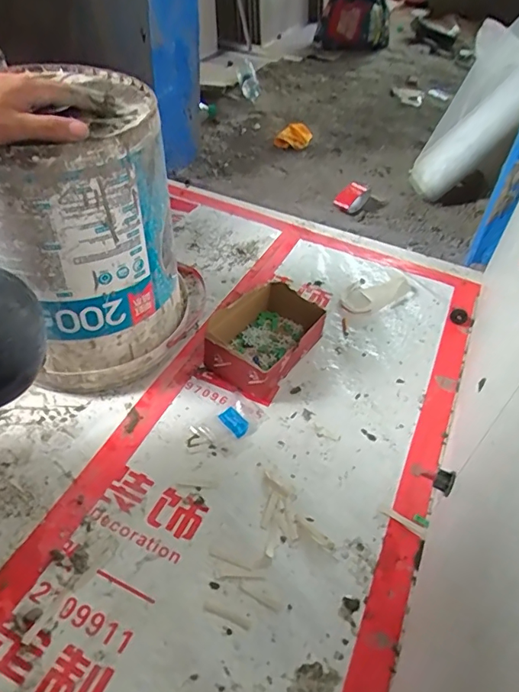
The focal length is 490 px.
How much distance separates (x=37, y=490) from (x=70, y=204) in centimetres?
36.1

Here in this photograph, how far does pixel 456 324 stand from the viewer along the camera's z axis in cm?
93.0

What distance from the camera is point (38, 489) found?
0.633m

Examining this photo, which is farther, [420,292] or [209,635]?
[420,292]

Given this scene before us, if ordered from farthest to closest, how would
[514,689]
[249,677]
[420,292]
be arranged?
1. [420,292]
2. [249,677]
3. [514,689]

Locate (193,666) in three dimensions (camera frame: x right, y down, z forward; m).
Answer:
(-0.068, 0.330, 0.508)

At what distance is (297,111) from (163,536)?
155.8 cm

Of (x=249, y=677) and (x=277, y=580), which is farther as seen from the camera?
(x=277, y=580)

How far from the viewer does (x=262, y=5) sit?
2152 mm

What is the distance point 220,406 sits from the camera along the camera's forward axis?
2.447 ft

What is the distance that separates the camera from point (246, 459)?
27.06 inches

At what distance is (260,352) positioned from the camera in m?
0.830

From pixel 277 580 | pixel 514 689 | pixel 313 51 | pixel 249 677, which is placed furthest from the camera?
pixel 313 51

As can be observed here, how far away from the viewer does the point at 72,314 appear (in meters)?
0.652

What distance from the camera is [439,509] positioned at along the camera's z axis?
0.615m

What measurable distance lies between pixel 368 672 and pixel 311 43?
101.53 inches

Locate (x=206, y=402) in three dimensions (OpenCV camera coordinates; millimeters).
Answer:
(-81, 87, 754)

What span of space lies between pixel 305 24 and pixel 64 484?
8.372ft

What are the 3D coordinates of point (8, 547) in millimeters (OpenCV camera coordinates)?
(-294, 236, 578)

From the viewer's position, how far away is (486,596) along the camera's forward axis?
0.345 meters

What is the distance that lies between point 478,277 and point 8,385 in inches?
35.23

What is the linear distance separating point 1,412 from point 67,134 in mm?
413

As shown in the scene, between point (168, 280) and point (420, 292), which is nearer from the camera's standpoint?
point (168, 280)
